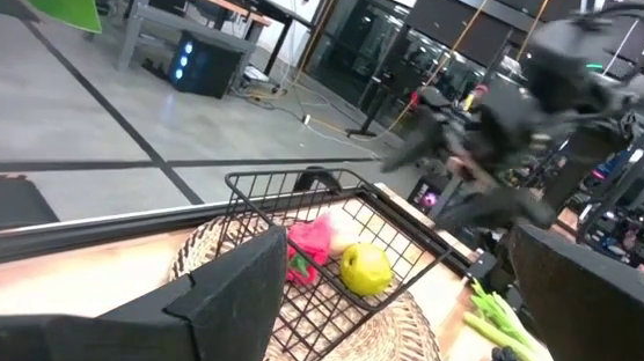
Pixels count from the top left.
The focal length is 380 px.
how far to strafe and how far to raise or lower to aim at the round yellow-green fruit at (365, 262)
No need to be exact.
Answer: left: 0 in, then down: 9 in
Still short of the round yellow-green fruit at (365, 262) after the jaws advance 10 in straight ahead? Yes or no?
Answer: yes
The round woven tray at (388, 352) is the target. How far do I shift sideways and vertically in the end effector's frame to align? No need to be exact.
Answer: right: 1 in, then down: 13 in
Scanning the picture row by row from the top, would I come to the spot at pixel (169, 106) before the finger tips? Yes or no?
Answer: yes
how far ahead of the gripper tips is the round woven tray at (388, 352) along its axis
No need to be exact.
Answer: 11 in
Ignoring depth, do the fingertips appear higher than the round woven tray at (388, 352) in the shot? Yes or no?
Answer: yes
